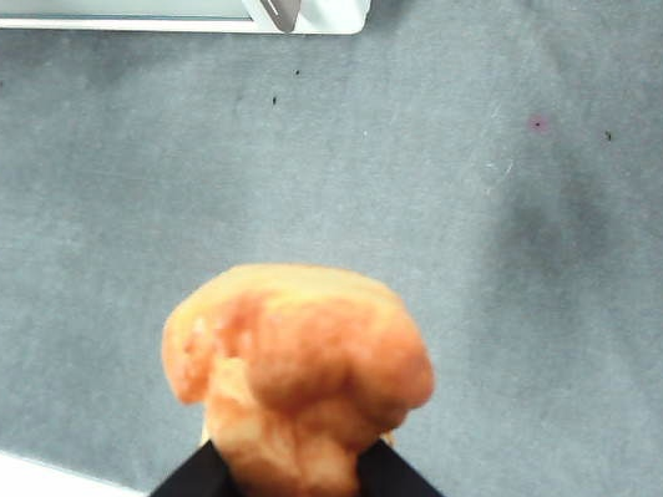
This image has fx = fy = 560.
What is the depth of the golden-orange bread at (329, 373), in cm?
9.3
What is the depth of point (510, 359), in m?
0.303
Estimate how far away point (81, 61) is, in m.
0.400
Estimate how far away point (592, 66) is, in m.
0.306
